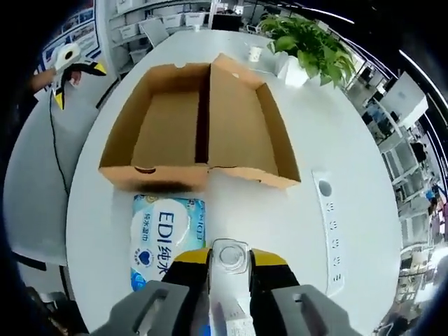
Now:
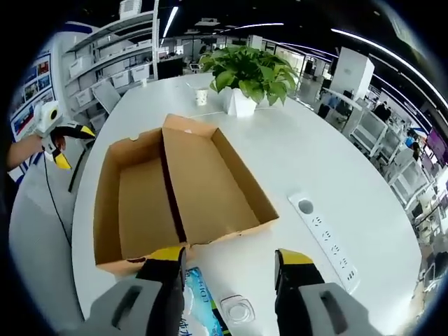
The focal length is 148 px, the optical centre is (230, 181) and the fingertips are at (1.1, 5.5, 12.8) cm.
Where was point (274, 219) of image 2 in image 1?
[295, 181]
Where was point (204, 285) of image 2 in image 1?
[204, 221]
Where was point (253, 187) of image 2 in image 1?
[285, 146]
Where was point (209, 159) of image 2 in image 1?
[250, 106]
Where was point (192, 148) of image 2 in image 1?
[236, 93]
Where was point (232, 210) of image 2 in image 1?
[258, 154]
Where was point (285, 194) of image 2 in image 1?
[311, 168]
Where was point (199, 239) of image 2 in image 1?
[222, 165]
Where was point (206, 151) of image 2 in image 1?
[249, 101]
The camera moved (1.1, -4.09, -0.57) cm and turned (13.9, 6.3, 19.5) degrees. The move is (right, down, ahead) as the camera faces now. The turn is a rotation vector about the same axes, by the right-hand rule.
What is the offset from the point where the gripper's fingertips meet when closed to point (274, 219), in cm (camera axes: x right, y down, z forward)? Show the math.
In image 1: (295, 181)
Lens distortion: too large to triangulate
Depth by eye ≈ 25.1 cm
Right of the camera ≈ 7.8 cm
Down from the camera ≈ 6.8 cm
Offset = (right, down, depth) − fingertips = (7.8, 6.8, 25.1) − (1.1, 5.5, 12.8) = (6.7, 1.3, 12.3) cm
Between the fingers? no
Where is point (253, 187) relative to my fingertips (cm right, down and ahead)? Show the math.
In image 1: (285, 146)
Lens distortion: too large to triangulate
Depth by eye ≈ 29.5 cm
Right of the camera = (x − centre x) × depth / focal length = (253 − 230) × 29.5 / 148 = 4.6 cm
Down from the camera = (y − centre y) × depth / focal length = (187 − 181) × 29.5 / 148 = 1.2 cm
Offset = (right, down, depth) − fingertips = (4.6, 1.2, 29.5) − (1.1, 5.5, 12.8) = (3.5, -4.3, 16.7) cm
Between the fingers? no
